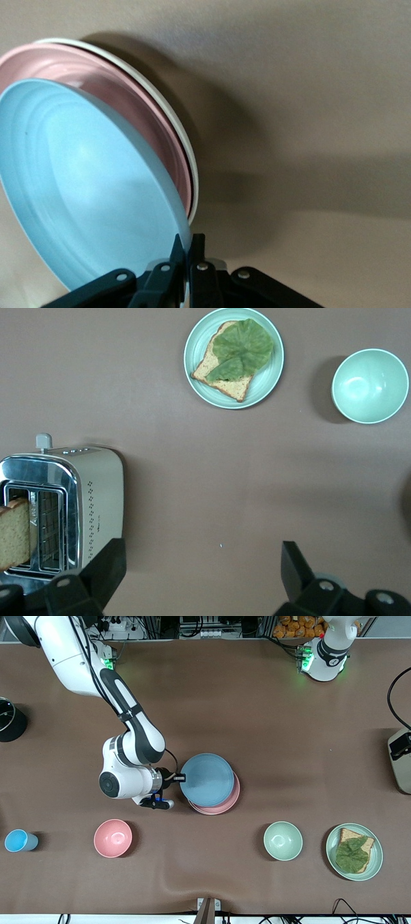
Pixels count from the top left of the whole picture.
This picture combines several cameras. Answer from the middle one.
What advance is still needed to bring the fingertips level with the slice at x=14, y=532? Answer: The slice at x=14, y=532 is 0.26m ahead.
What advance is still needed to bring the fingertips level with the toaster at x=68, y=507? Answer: The toaster at x=68, y=507 is 0.26m ahead.
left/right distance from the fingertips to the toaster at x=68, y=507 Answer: Probably 0.24m left.
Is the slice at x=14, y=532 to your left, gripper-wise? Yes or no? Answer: yes
